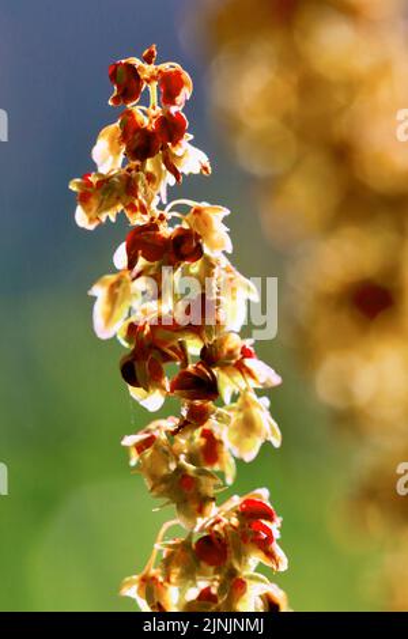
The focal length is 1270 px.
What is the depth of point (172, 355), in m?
0.125
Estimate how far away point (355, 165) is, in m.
0.112
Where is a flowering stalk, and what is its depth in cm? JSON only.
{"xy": [181, 351], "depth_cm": 12.6}
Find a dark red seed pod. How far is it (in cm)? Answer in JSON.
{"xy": [125, 83], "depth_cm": 12.8}
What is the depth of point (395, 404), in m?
0.111
